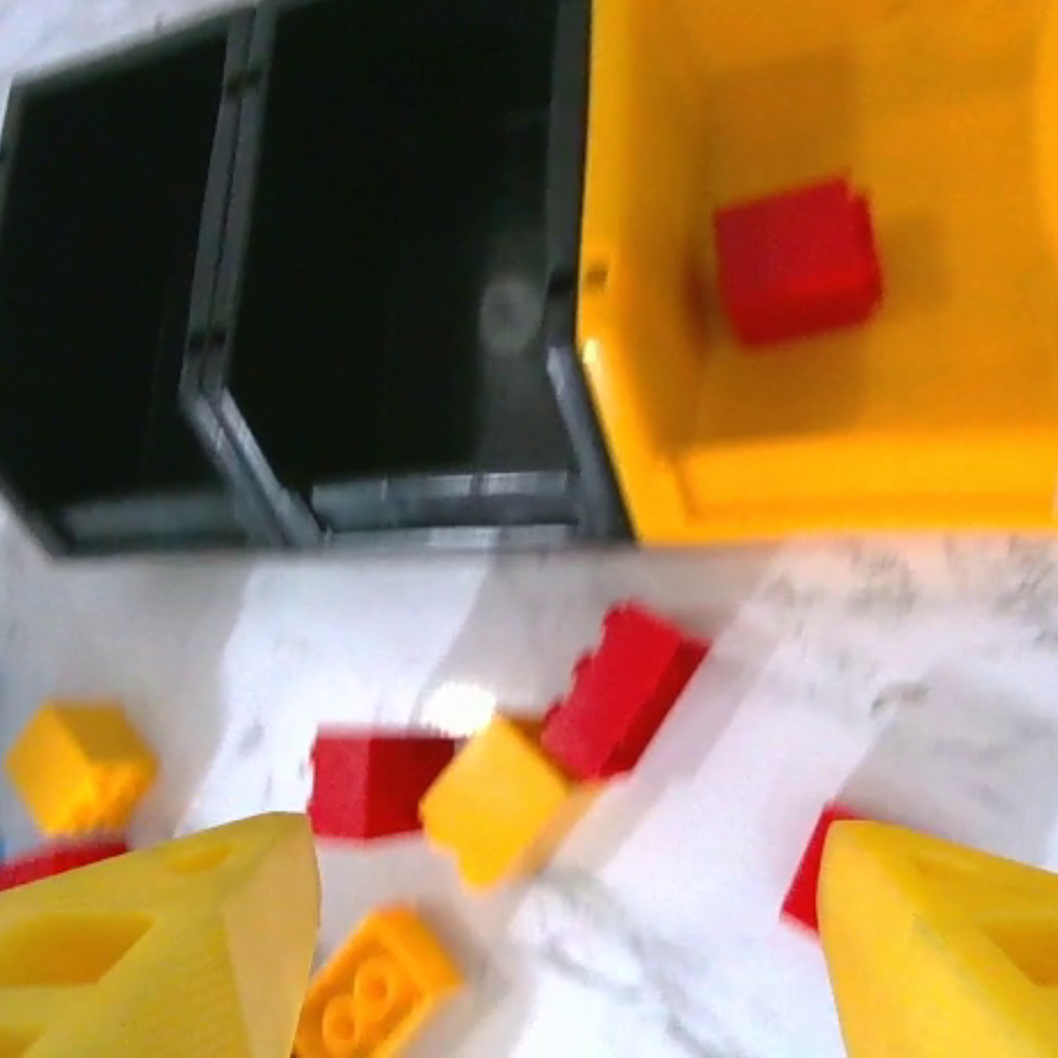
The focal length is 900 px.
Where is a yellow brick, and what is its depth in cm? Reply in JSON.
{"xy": [78, 762], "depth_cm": 31.8}
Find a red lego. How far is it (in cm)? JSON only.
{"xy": [796, 252], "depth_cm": 24.5}
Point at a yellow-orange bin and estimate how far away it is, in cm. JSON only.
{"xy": [967, 87], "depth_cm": 26.8}
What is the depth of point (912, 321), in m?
0.261
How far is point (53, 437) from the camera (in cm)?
34.2
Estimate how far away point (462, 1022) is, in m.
0.274
